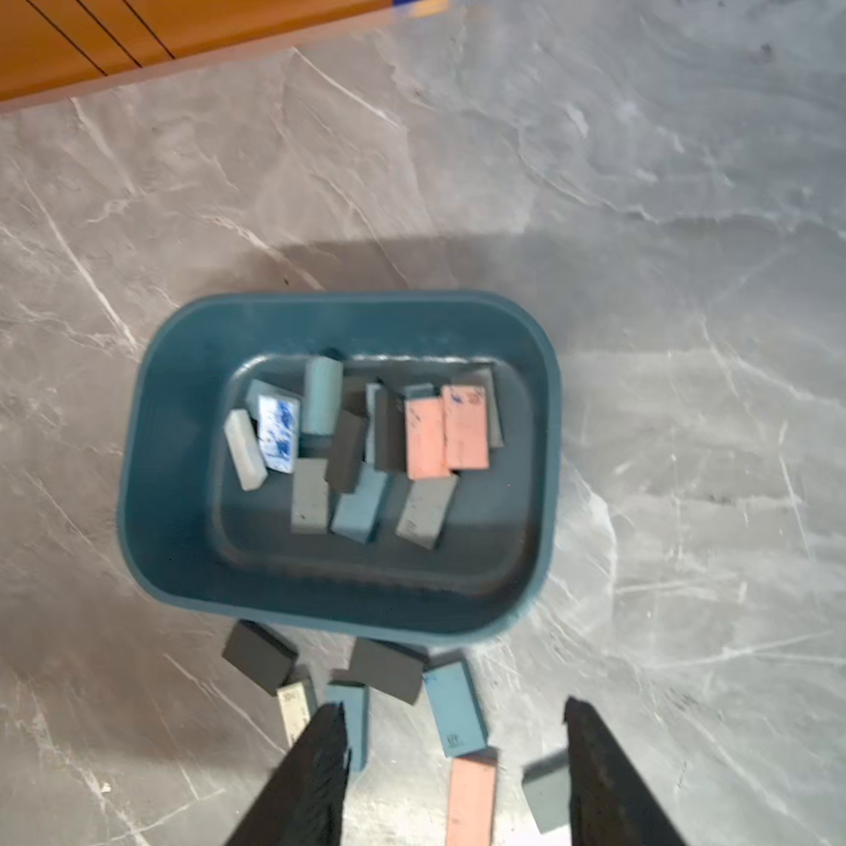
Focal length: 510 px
**Which direction word would guide someone correctly about where the grey-blue eraser at 449,680 is relative to the white eraser at 237,425, right or left?
A. right
B. left**
A. right

**Suppose this photo were printed on window glass so it reads correctly from indoors. Seen from outdoors, is the grey-blue eraser at 449,680 to the left or right of the white eraser at 237,425?
A. right
B. left**
B. left

